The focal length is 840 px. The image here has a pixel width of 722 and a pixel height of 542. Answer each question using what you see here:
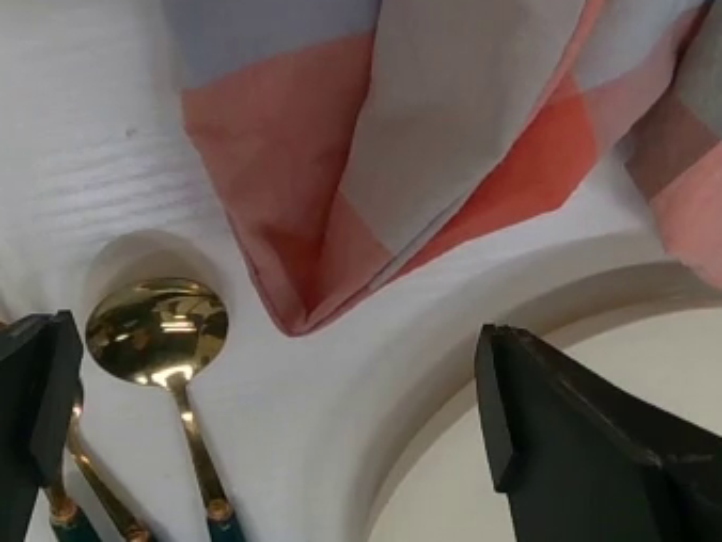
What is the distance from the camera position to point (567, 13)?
18.7 cm

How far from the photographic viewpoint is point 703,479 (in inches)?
3.22

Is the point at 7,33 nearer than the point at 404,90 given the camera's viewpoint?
Yes

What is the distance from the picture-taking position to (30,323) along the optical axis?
0.139m

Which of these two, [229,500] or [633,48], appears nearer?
[633,48]

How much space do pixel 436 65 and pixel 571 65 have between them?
3.2 cm

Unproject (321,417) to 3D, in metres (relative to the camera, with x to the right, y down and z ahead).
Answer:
(-0.014, 0.049, 0.281)

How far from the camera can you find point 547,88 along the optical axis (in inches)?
7.57

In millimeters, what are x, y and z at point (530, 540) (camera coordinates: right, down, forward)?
(25, 40, 127)

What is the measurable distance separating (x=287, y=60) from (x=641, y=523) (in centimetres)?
15.2

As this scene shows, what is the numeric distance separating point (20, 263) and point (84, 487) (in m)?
0.085

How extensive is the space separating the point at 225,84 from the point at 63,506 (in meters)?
0.140

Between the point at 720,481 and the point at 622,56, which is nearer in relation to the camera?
the point at 720,481

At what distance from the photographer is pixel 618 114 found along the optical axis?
0.209 metres

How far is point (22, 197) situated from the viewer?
0.208m

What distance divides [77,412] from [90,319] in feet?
0.131

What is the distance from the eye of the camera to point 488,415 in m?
0.155

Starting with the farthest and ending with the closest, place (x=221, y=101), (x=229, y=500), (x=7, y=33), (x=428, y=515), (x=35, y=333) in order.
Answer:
(x=428, y=515)
(x=229, y=500)
(x=221, y=101)
(x=7, y=33)
(x=35, y=333)

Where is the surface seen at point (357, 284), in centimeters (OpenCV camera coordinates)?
(-0.1, 0.3, 20.1)

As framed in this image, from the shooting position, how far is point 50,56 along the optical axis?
19.1cm

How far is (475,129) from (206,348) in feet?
0.330

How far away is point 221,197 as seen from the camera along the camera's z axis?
0.213 m

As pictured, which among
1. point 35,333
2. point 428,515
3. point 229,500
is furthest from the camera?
point 428,515
